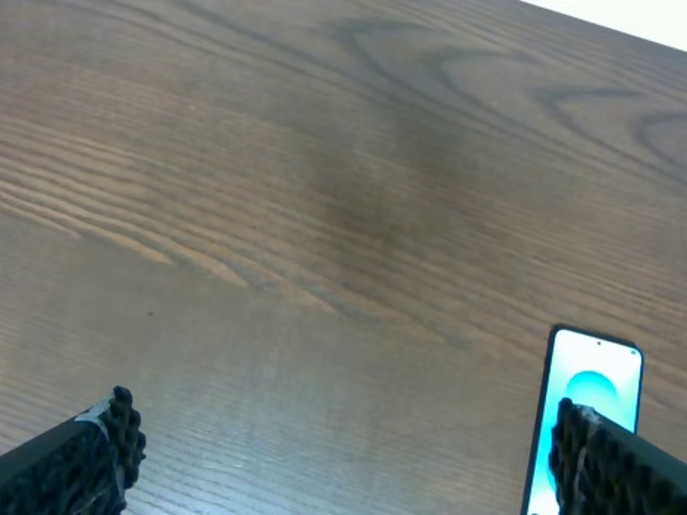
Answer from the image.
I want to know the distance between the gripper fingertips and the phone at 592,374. ~33.9 cm
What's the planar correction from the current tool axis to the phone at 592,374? 18.9 cm to the right / 16.8 cm down
